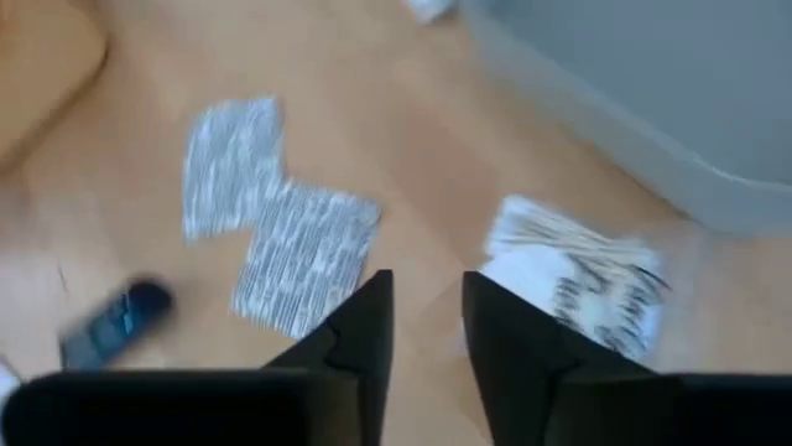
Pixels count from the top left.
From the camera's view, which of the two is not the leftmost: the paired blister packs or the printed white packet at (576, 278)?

the printed white packet

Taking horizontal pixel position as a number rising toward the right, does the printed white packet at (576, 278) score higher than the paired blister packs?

yes

